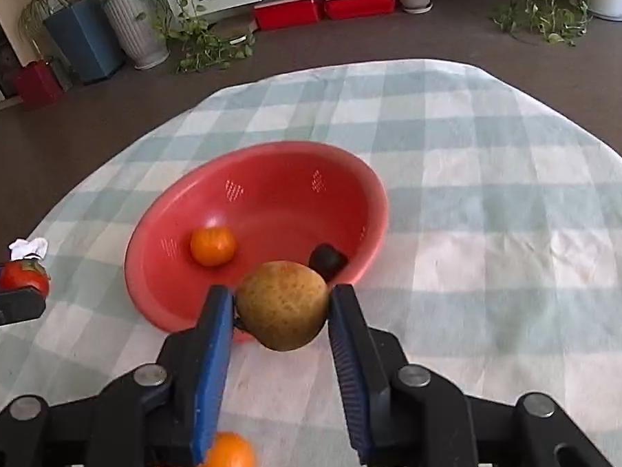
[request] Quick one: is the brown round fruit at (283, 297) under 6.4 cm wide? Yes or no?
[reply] yes
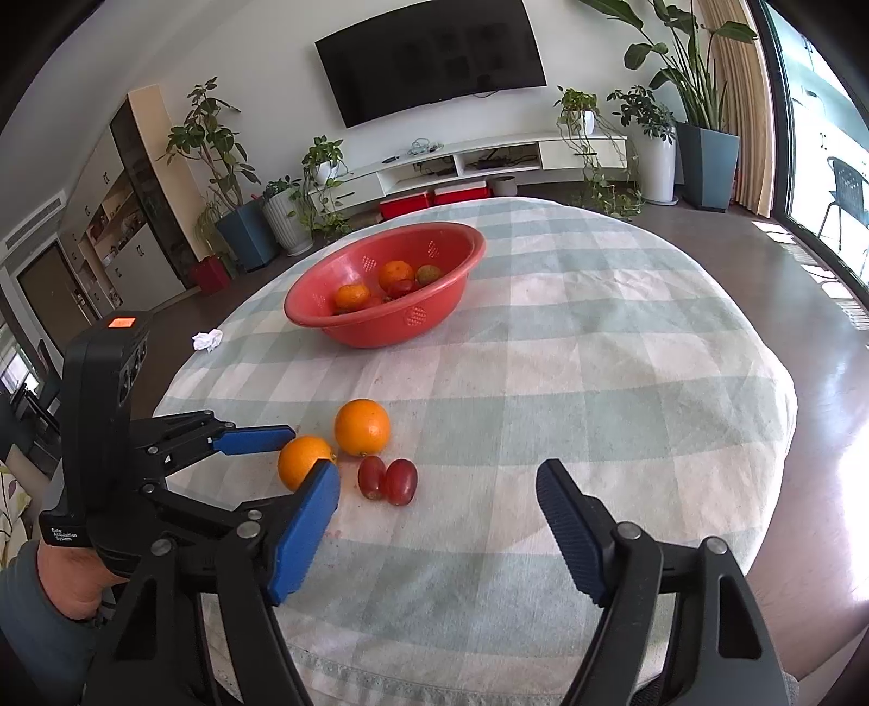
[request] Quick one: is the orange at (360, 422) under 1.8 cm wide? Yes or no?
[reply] no
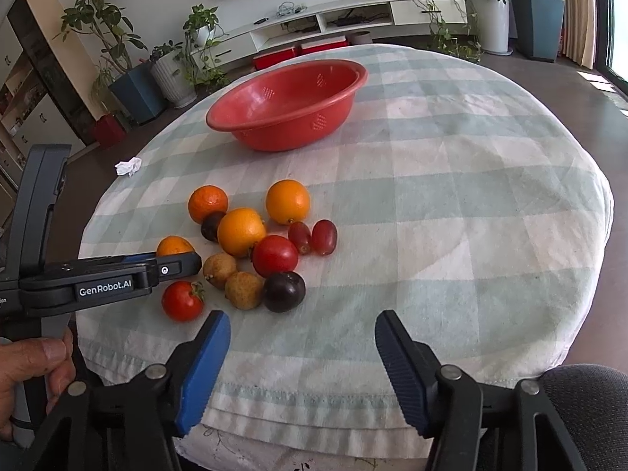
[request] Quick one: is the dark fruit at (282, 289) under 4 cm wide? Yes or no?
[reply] yes
